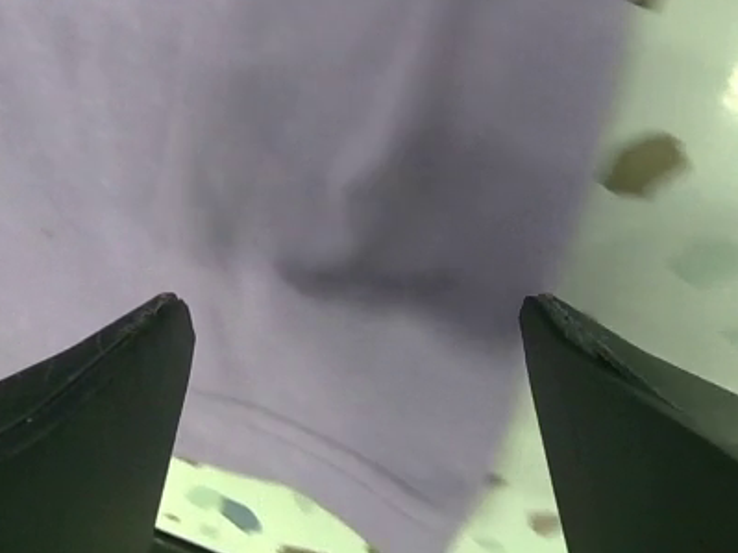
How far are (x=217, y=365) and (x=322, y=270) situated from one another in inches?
1.90

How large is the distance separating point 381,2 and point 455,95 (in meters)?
0.023

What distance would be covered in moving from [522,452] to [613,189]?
78 millimetres

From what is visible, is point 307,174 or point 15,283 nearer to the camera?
point 307,174

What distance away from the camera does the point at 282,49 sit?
5.72 inches

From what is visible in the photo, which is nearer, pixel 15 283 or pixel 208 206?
pixel 208 206

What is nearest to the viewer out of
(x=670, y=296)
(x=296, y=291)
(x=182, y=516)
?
(x=670, y=296)

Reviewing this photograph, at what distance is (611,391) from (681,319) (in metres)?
0.063

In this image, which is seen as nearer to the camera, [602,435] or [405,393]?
[602,435]

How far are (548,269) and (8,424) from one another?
111mm

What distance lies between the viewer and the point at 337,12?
13.8cm

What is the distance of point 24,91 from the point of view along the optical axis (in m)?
0.168

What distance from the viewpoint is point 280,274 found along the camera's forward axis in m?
0.177

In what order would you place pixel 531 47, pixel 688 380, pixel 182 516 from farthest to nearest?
pixel 182 516, pixel 531 47, pixel 688 380

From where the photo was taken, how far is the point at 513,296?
16.4 centimetres

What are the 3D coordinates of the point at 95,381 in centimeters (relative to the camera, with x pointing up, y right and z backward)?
(-1.4, -3.7, -10.0)

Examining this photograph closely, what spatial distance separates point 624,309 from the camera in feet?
0.521

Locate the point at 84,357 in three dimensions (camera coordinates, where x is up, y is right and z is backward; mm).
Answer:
(-12, -42, -107)

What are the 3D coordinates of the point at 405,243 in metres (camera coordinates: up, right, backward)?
(0.008, 0.008, -0.162)

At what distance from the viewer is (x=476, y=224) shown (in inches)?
6.15

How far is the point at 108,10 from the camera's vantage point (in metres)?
0.150

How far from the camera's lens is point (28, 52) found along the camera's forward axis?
16.2 cm

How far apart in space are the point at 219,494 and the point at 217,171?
0.382 feet
